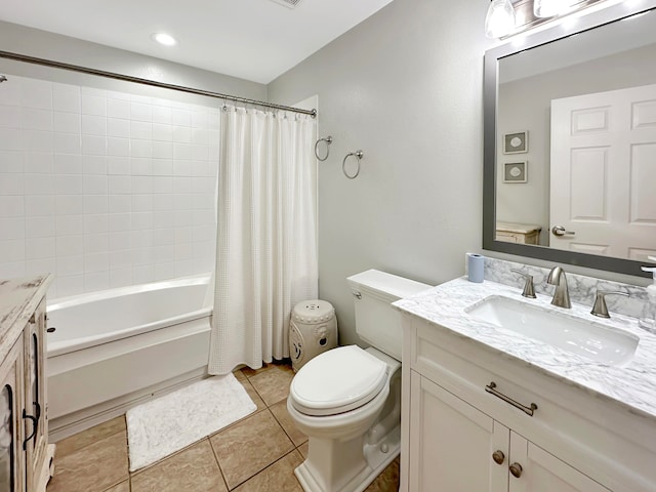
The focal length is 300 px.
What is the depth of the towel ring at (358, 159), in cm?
202.0
